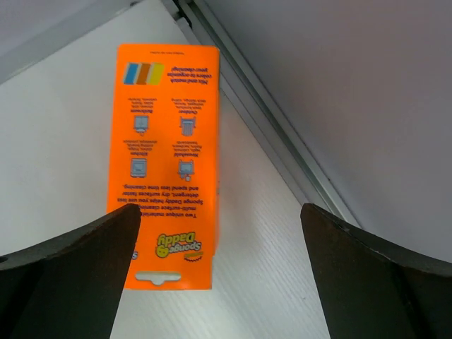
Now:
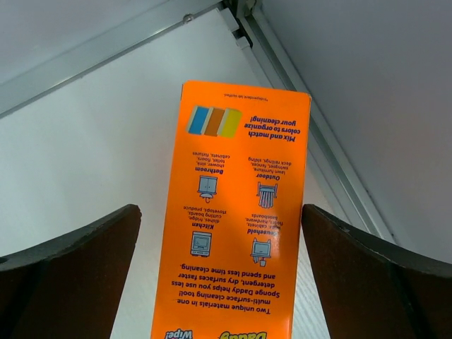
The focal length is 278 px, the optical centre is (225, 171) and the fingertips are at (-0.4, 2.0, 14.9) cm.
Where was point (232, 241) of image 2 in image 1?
[162, 163]
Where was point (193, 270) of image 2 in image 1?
[133, 188]
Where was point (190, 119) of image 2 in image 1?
[124, 73]
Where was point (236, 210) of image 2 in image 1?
[165, 139]
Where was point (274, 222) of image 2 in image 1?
[194, 146]
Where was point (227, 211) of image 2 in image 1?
[157, 141]
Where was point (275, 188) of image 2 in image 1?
[193, 120]
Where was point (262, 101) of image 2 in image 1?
[180, 55]
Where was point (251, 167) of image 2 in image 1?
[173, 105]
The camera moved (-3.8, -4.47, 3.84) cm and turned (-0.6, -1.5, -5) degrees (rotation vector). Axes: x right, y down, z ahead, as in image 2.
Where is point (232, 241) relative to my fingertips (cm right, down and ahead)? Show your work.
In image 1: (162, 163)
Lens distortion: small
Without the rotation = (162, 163) rotated by (0.6, 1.5, 5) degrees = (171, 155)
Disparity in y = 155 - 241 = -86 px
Pixels from centre = 155 - 171 = -16 px
Depth = (focal length × move down - pixels from centre × move ahead) / disparity = (278 × (-4.47) - (-16) × 3.84) / (-86) = (-1242.66 - (-61.44)) / (-86) = -1181.22 / (-86) = 13.7 cm
Right of the camera = (x - centre x) × depth / focal length = (232 - 225) × 13.7 / 278 = 0.3 cm
Down from the camera = (y - centre y) × depth / focal length = (241 - 171) × 13.7 / 278 = 3.4 cm
Offset = (right, down, depth) - fingertips = (0.3, 3.4, 13.7) - (-0.4, 2.0, 14.9) = (0.7, 1.4, -1.2) cm
Between the fingers? yes
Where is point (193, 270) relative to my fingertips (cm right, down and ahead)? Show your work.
In image 1: (133, 188)
Lens distortion: small
Without the rotation = (133, 188) rotated by (0.6, 1.5, 5) degrees = (140, 177)
Disparity in y = 177 - 270 = -93 px
Pixels from centre = 177 - 171 = 6 px
Depth = (focal length × move down - pixels from centre × move ahead) / disparity = (278 × (-4.47) - 6 × 3.84) / (-93) = (-1242.66 - 23.04) / (-93) = -1265.7 / (-93) = 13.6 cm
Right of the camera = (x - centre x) × depth / focal length = (193 - 225) × 13.6 / 278 = -1.6 cm
Down from the camera = (y - centre y) × depth / focal length = (270 - 171) × 13.6 / 278 = 4.8 cm
Offset = (right, down, depth) - fingertips = (-1.6, 4.8, 13.6) - (-0.4, 2.0, 14.9) = (-1.2, 2.8, -1.3) cm
Between the fingers? maybe
